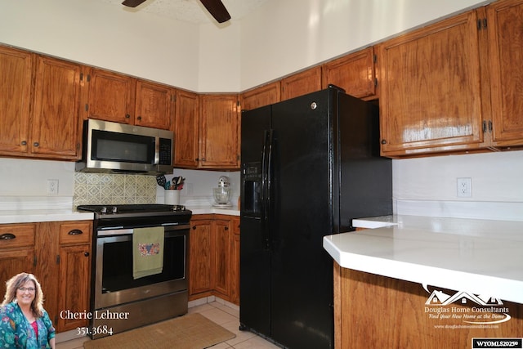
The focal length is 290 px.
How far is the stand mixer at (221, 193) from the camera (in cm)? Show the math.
Opposite edges: (222, 175), (222, 207)
True size ~ 38.1 cm
Size in pixels = 207 - 175 = 32 px
Distance from the camera = focal length * true size / size in pixels = 290 * 38.1 / 32 = 345.3 cm
